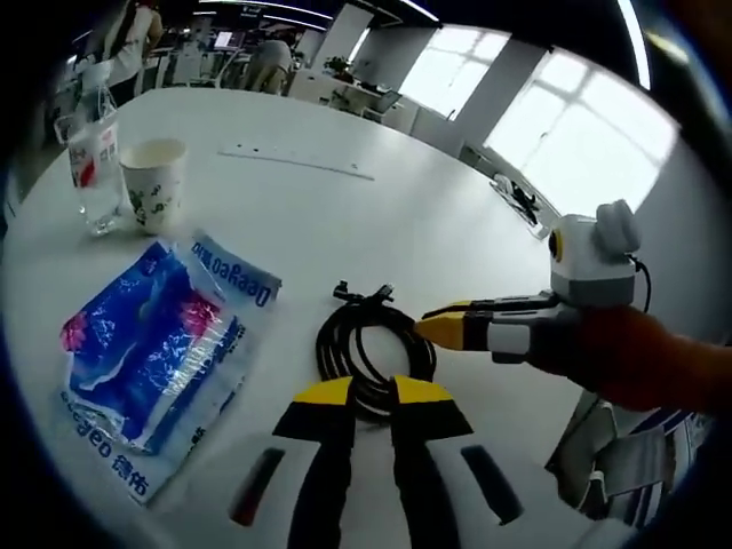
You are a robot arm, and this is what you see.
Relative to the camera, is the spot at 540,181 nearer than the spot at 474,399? Nope
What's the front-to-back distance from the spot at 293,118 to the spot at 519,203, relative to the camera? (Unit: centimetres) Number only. 72.9
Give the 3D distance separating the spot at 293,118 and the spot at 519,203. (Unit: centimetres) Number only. 133.4
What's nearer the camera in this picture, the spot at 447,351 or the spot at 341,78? spot at 447,351
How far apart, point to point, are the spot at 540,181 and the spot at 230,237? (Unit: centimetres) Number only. 259.0
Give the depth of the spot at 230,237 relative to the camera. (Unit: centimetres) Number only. 21.0
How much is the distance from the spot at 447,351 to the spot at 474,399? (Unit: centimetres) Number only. 6.2
